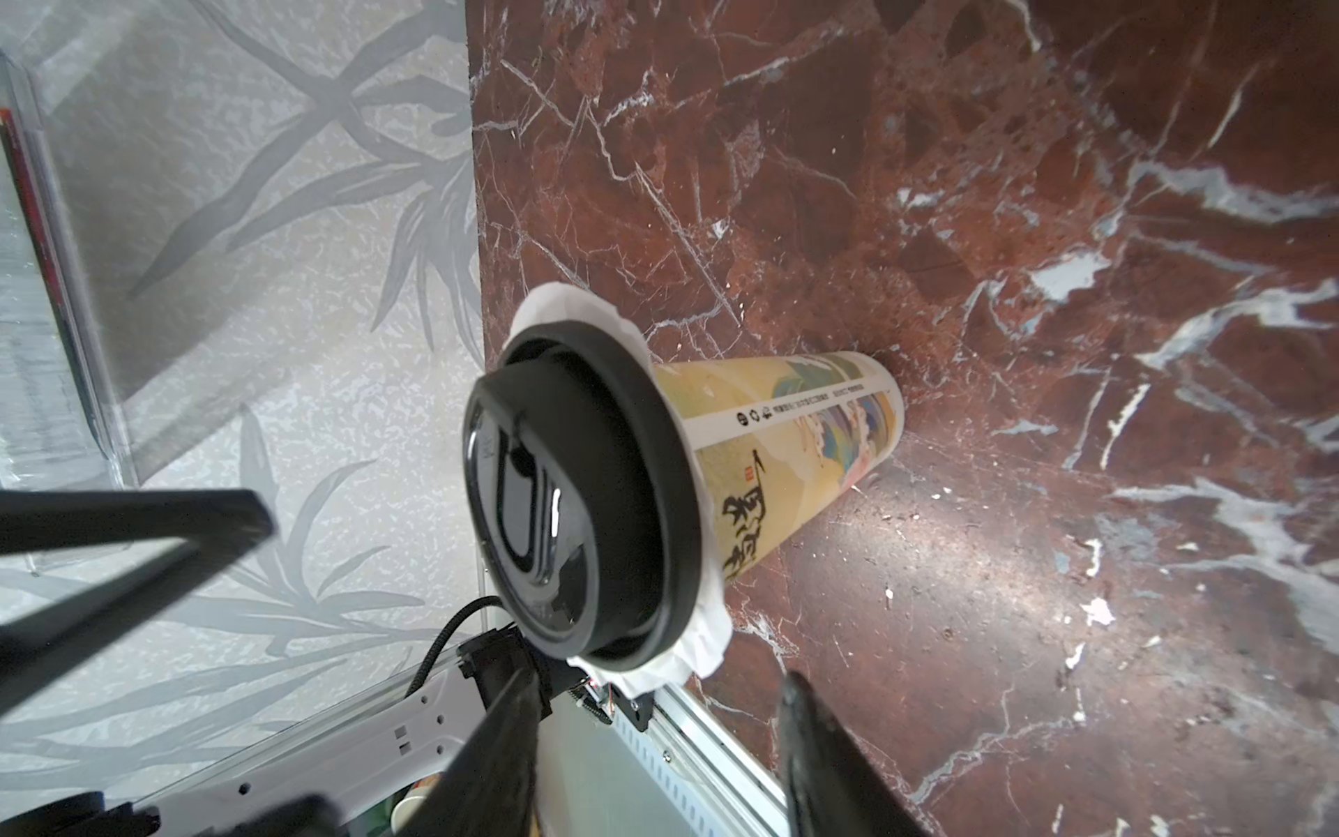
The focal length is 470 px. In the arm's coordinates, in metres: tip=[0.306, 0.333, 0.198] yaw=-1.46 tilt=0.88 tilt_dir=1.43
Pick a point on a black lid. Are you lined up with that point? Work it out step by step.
Black lid: pixel (579, 475)
Spot straight below the gripper: (713, 649)
Error right in the picture ≈ -0.020 m
Error up in the picture ≈ 0.038 m
Picture right, in the arm's axes = (cos(yaw), sin(yaw)) = (cos(-1.46), sin(-1.46)) = (0.111, -0.994)
Picture up, in the arm's axes = (-sin(yaw), cos(yaw)) = (0.994, 0.111)
Move = error right * picture right + error up * picture up = -0.020 * (0.111, -0.994) + 0.038 * (0.994, 0.111) = (0.036, 0.024) m
Target = tip + move = (0.306, 0.333) + (0.036, 0.024) = (0.342, 0.357) m
Distance to move = sqrt(0.036^2 + 0.024^2) = 0.043 m
Lined up (within 0.02 m)? 0.043 >= 0.02, so no
